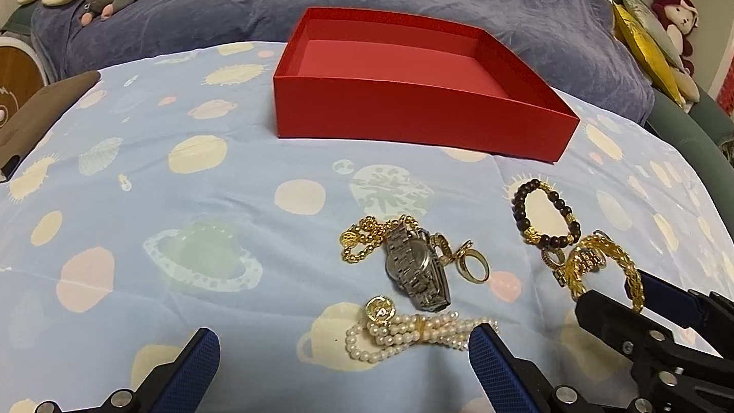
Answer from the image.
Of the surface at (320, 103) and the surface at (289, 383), the surface at (289, 383) is lower.
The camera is 13.5 centimeters above the table.
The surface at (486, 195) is 0.0 centimeters above the table.
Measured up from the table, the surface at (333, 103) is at 3.0 centimeters.
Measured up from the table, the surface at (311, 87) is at 4.2 centimeters.
